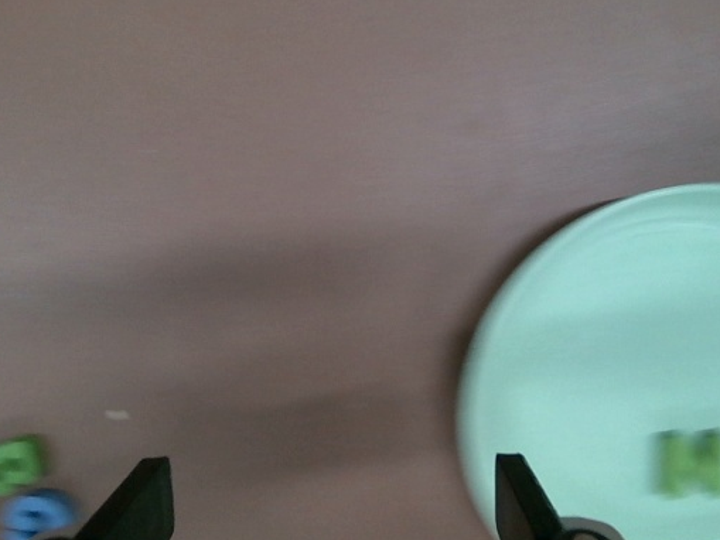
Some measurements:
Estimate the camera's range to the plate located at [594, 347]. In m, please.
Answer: 0.251
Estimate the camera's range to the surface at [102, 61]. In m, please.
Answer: 0.254
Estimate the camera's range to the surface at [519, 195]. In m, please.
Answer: 0.250
